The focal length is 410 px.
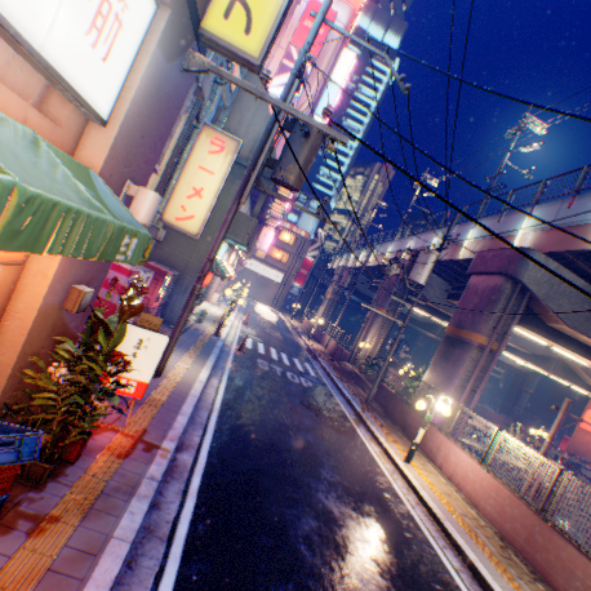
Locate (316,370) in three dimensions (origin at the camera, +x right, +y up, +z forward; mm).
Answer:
(1253, -4413, 23584)

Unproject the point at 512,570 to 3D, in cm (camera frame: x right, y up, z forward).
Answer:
(453, -575, 817)

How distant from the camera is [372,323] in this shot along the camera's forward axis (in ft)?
105

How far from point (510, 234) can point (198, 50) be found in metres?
18.9

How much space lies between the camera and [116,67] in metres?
4.11

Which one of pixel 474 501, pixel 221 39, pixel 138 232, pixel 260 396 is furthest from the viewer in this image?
pixel 260 396

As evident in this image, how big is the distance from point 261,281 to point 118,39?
60.3m

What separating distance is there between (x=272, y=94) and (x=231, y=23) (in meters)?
35.9

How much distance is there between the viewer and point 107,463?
5.79 meters

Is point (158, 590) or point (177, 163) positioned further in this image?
point (177, 163)

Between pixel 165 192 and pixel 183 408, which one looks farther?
pixel 165 192

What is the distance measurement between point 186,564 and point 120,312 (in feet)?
10.9

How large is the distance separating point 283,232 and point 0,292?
201 feet

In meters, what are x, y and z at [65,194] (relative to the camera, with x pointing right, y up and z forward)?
(-1.62, 0.71, 3.02)

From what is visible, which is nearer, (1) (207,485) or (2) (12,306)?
(2) (12,306)

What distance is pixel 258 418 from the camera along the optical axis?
36.5 ft

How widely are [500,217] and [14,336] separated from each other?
2282 centimetres

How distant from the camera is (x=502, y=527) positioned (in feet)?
32.4

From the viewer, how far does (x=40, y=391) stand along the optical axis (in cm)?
547

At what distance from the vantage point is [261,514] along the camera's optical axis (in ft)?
21.7

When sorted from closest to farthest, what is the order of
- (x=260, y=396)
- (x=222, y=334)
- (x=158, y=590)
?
(x=158, y=590) < (x=260, y=396) < (x=222, y=334)

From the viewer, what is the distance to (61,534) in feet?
13.9

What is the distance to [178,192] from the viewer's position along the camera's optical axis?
13.3 metres
